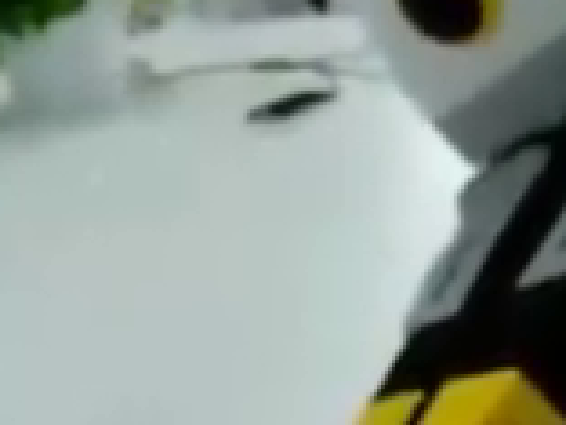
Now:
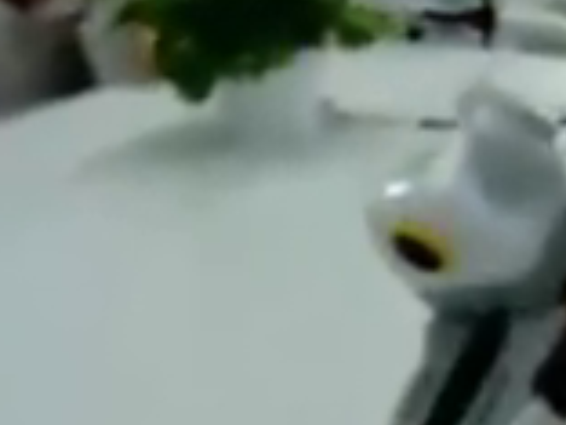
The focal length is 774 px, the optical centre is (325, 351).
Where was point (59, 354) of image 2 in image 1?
out of view
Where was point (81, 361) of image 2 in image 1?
out of view
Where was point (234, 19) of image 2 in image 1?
out of view
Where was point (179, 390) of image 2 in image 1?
out of view
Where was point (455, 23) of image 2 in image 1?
out of view
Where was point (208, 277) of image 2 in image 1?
out of view
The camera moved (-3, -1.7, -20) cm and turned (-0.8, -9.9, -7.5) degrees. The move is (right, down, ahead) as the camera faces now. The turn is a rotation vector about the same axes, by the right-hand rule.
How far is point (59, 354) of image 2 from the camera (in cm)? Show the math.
Match in image 1: out of view, so can't triangulate
Estimated depth ≈ 50.6 cm
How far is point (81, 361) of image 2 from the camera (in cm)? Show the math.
Match in image 1: out of view, so can't triangulate
Estimated depth ≈ 49.8 cm
